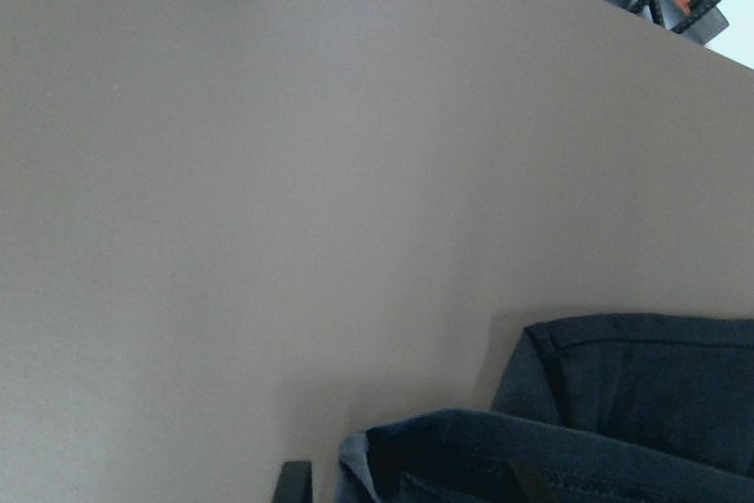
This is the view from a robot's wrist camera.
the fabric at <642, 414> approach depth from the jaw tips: 9.1 cm
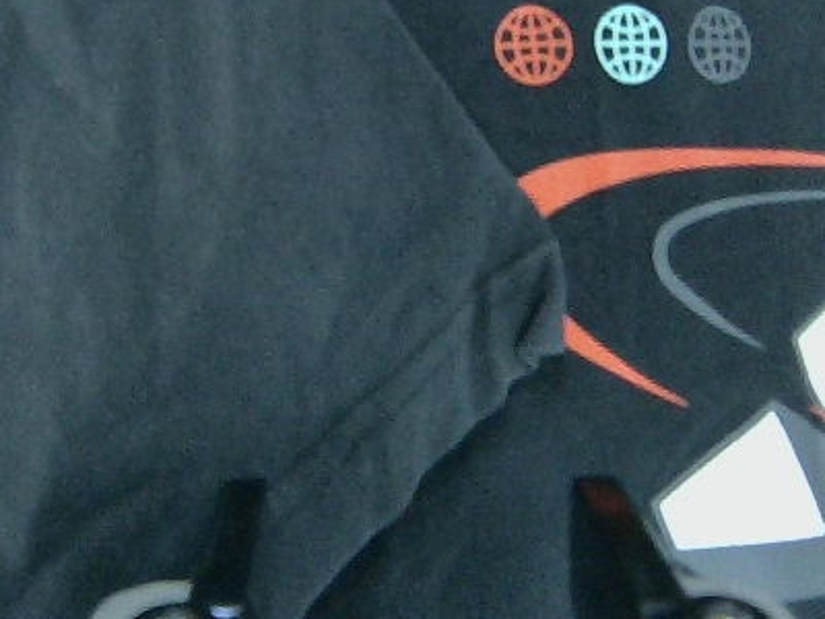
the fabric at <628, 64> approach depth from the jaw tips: 8.5 cm
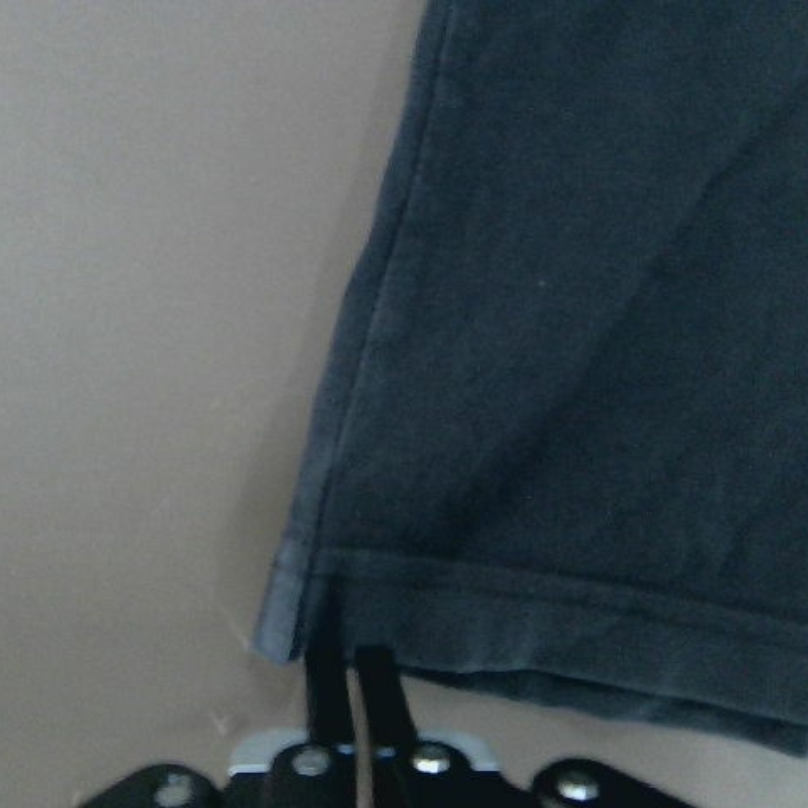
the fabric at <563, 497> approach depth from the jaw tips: 0.8 cm
